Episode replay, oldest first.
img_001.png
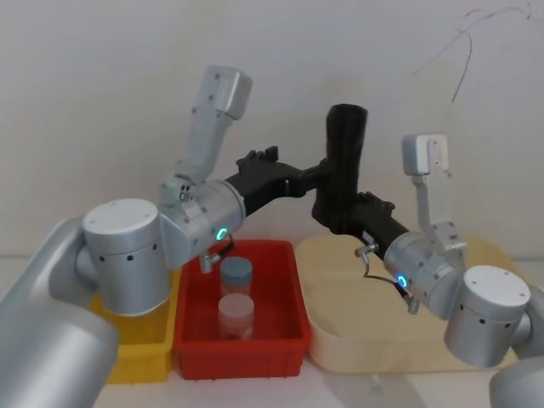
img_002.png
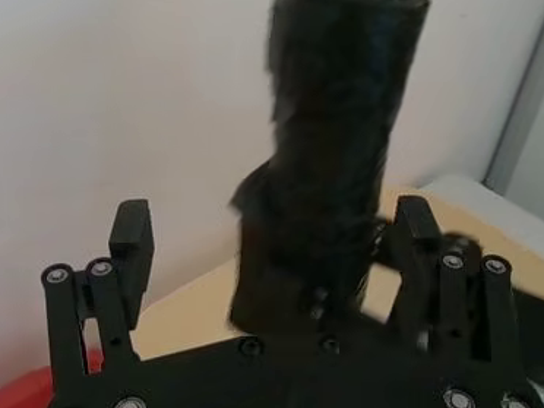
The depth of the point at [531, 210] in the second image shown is 86.9 cm.
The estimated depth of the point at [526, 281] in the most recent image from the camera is 52.2 cm.
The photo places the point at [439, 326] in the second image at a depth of 14.2 cm.
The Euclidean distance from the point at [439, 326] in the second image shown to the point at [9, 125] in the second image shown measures 27.9 cm.
